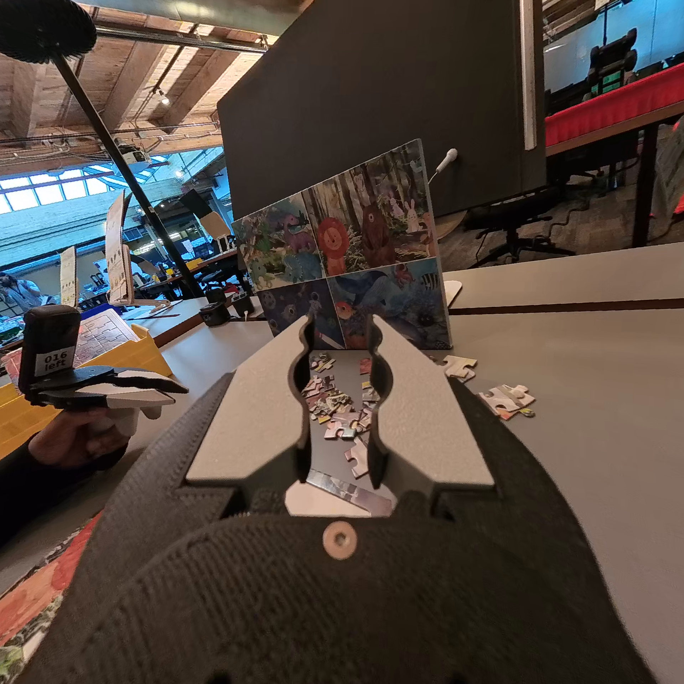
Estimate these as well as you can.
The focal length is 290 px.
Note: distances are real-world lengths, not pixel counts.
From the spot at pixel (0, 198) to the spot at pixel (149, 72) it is 3.20m.
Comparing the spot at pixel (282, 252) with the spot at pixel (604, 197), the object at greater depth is the spot at pixel (604, 197).
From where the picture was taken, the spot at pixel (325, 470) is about 0.25m away.
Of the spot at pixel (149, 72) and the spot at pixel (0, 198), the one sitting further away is the spot at pixel (0, 198).
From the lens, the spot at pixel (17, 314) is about 4.10m away.
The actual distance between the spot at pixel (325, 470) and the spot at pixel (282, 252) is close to 0.30m.
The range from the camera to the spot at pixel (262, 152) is 0.45m.
